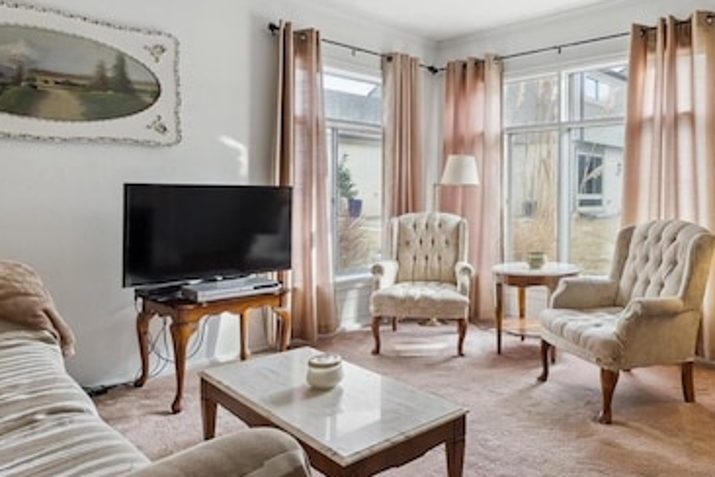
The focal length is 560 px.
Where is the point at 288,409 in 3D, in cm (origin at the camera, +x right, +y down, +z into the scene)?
(-22, 58, 203)

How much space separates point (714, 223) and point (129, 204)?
3467 millimetres

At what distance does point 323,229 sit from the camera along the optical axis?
432 cm

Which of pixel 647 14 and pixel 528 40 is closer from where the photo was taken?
pixel 647 14

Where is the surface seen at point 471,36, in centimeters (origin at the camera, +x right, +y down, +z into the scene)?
(105, -185, 486)

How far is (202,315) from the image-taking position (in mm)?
3209

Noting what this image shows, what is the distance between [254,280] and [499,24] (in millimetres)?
2934

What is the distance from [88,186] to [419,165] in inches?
99.6

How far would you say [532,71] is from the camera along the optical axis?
14.5 feet

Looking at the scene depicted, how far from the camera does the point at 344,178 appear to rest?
4.77 meters

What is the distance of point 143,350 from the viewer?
11.3ft

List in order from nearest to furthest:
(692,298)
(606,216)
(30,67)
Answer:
(692,298) → (30,67) → (606,216)

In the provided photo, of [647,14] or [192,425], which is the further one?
[647,14]

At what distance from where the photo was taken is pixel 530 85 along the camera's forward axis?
4.59m

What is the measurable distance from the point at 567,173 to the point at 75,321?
11.7 feet

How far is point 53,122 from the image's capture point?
3329 millimetres

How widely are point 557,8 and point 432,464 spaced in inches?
136

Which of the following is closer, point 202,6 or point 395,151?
point 202,6

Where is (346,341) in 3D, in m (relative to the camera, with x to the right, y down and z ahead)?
(-0.05, 0.77, 4.34)

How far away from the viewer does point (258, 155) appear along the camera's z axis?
4.14 metres

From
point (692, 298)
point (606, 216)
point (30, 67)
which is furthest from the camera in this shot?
point (606, 216)

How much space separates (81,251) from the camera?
137 inches

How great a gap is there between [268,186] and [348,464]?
2.37 metres
